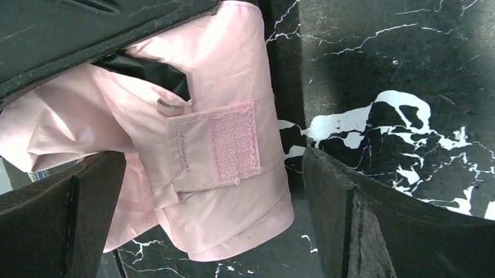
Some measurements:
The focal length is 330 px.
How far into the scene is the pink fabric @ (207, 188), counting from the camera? 0.127 metres from the camera.
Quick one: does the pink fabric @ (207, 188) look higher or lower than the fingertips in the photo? The pink fabric @ (207, 188) is lower in the photo.
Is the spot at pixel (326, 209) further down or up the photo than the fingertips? The spot at pixel (326, 209) is further down in the photo.
